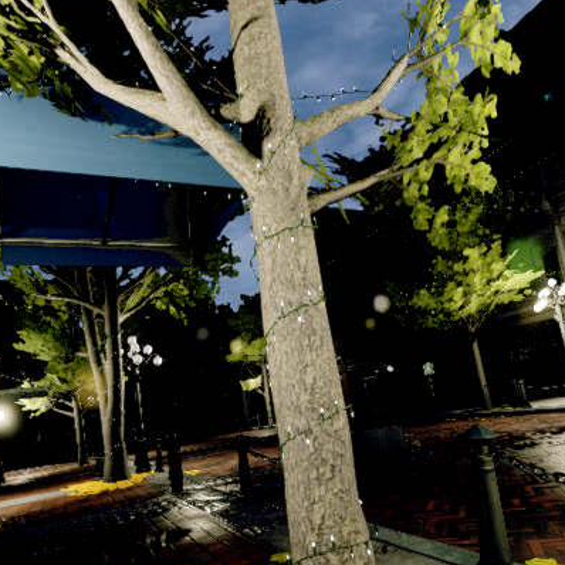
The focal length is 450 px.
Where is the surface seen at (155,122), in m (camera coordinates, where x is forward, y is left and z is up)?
(3.74, 0.98, 1.22)

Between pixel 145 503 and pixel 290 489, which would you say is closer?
pixel 290 489

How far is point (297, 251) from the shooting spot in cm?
221

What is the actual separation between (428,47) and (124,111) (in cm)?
225

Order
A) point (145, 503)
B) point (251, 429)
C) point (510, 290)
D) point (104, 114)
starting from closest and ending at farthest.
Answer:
point (104, 114)
point (145, 503)
point (510, 290)
point (251, 429)

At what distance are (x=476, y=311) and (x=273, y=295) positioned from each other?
1549 cm

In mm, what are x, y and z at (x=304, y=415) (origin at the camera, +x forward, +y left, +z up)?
(1956, -101, -594)

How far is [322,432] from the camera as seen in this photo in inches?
75.8

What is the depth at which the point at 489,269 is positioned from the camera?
14865mm

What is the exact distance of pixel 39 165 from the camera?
10.7ft

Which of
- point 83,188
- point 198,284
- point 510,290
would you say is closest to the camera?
point 83,188

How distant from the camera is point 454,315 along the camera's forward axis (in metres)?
15.6

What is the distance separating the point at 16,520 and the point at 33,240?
5.33 m

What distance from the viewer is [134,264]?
5.28 m

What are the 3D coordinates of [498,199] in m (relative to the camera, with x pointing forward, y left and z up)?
(16.12, -7.66, 2.84)

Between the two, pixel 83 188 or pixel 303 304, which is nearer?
pixel 303 304

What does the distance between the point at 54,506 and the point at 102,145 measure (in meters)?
7.70

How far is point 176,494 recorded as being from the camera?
7247 millimetres

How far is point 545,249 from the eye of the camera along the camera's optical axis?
58.2 feet

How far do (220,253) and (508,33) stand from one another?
14.8m

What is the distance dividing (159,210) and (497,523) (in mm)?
4677

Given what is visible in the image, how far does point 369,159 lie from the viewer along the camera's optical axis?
58.1ft

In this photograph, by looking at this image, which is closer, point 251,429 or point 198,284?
point 198,284
